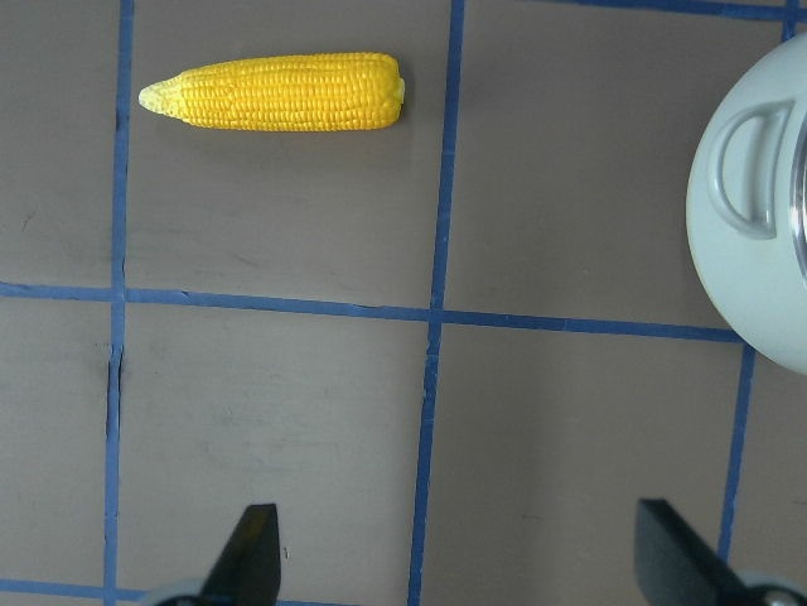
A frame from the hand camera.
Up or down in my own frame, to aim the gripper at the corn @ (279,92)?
Go up.
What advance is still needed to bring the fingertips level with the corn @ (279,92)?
About 9.5 in, forward only.
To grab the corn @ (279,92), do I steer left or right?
Easy: left.
